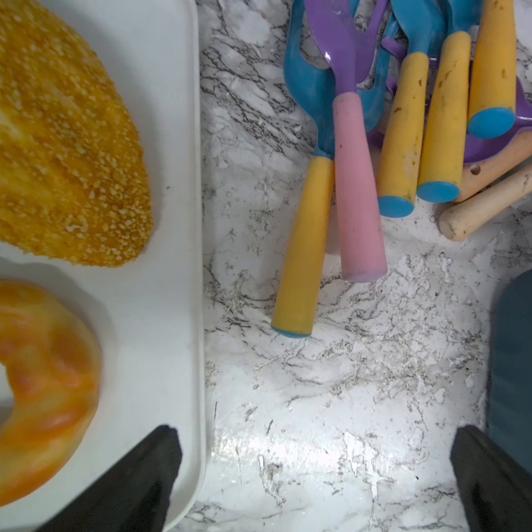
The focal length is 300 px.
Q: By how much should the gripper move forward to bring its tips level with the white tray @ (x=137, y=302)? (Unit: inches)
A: 3.3 inches
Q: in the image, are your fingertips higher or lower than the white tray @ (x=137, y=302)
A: lower
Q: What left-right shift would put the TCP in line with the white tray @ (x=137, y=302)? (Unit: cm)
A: 9.9 centimetres left
